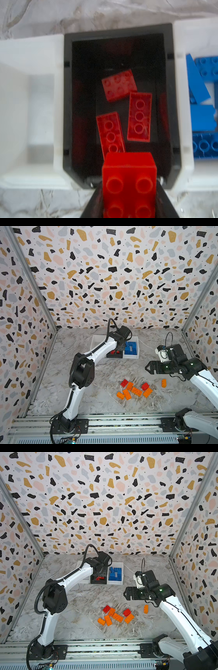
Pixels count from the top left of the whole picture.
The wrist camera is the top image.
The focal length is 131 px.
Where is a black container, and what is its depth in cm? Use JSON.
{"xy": [67, 105], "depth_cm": 14.0}
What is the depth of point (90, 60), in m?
0.19
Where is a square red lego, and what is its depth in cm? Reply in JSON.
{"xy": [129, 169], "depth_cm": 7.1}
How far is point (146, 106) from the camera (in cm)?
18.9
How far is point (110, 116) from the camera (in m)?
0.19
